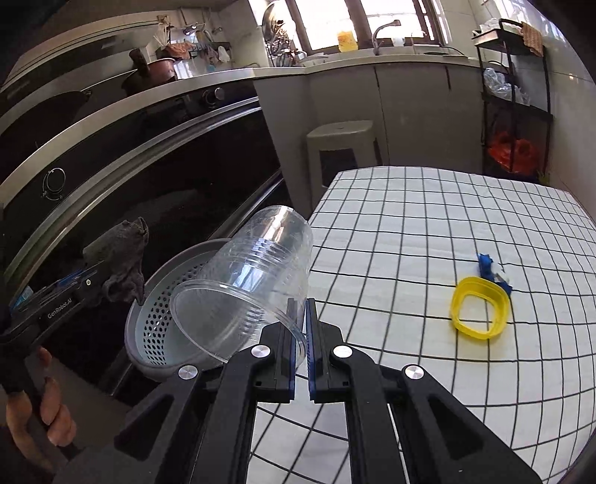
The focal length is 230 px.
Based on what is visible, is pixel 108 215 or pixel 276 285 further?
pixel 108 215

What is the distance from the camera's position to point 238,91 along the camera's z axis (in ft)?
1.835

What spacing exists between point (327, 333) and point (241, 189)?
0.637 metres

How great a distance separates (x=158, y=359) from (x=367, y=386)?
1.268 ft

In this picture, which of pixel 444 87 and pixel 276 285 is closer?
pixel 276 285

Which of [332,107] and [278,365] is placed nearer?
[278,365]

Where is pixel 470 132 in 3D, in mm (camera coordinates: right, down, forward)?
(827, -591, 758)

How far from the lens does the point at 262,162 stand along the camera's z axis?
0.723 metres

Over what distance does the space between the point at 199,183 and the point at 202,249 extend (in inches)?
8.14

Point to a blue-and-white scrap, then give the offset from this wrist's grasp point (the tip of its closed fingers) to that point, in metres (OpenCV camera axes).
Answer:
[488,270], offset (0.222, -0.018, 0.073)

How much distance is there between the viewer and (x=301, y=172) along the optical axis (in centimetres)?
97.5

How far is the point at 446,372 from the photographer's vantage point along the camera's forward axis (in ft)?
0.530

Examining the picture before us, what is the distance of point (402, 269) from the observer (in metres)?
0.272

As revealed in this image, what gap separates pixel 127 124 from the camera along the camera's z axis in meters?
0.304

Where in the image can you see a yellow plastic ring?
[478,311]

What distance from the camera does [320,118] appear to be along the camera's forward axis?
1075mm

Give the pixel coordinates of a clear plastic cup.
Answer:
[246, 279]

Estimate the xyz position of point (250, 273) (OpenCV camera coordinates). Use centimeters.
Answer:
(-2.3, 0.9, 10.5)

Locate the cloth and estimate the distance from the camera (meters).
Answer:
[119,257], 0.178 meters

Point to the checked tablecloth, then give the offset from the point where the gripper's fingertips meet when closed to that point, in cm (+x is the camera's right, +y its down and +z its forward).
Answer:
(409, 231), offset (16.7, -7.2, 19.2)

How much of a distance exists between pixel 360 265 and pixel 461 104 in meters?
1.062

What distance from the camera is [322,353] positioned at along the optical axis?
0.266 feet
